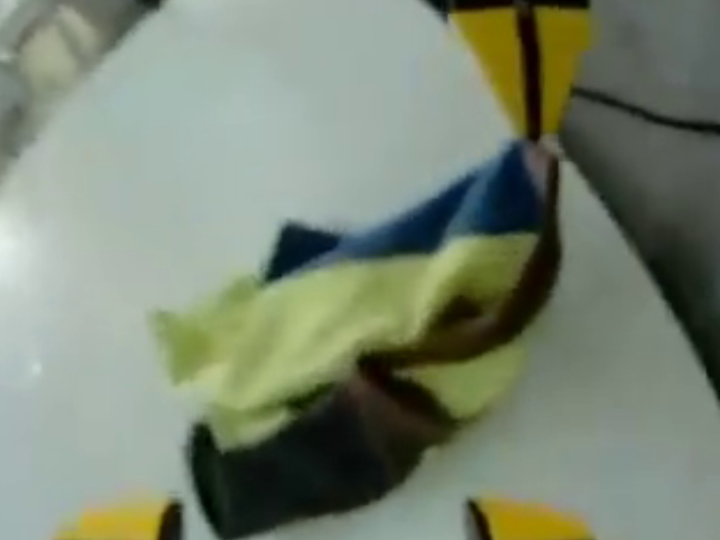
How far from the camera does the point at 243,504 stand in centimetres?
26.1

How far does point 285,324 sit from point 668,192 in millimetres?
252

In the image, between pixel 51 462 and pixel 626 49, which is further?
pixel 51 462

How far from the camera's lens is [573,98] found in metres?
0.302

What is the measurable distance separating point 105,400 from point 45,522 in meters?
0.195

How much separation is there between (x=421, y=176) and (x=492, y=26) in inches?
7.65

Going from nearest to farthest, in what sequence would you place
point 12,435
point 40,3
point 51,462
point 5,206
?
1. point 51,462
2. point 12,435
3. point 5,206
4. point 40,3

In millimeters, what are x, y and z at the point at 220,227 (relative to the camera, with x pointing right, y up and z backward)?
(-121, 38, -415)

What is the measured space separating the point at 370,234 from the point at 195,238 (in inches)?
8.50

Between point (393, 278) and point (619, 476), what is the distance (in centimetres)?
17.0

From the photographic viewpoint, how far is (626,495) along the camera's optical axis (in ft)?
0.724

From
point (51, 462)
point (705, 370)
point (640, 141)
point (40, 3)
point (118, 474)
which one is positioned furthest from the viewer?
point (40, 3)

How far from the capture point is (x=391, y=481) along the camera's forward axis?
0.241 metres

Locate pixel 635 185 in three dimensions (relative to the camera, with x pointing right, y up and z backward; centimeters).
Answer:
(17.4, 5.4, -27.2)

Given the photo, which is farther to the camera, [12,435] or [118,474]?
[12,435]

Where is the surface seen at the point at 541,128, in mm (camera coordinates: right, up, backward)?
(64, 50, -161)

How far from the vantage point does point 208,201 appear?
431 mm

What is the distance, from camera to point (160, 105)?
0.524 meters

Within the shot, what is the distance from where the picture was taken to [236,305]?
1.152ft

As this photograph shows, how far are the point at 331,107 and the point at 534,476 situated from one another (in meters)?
0.318

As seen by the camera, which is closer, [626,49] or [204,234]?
[626,49]

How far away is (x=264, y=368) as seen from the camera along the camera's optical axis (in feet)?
0.915

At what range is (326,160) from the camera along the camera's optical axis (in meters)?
0.383
